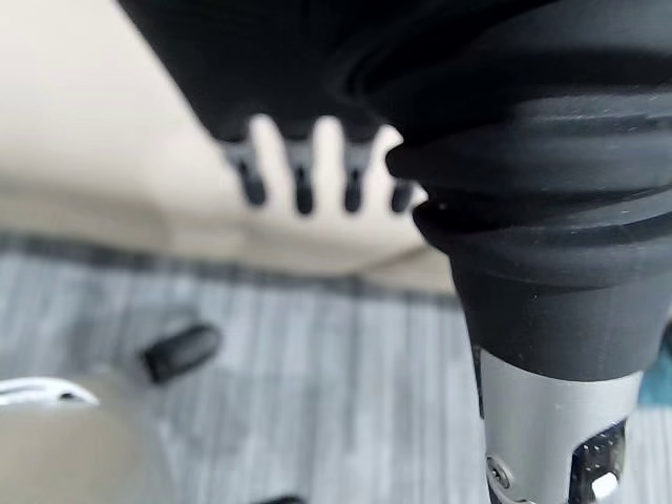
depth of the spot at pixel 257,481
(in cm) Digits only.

60.0

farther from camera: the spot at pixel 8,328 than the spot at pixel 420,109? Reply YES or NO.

YES

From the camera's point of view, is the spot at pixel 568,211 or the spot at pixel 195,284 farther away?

spot at pixel 195,284

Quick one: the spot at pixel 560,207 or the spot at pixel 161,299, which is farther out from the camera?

spot at pixel 161,299

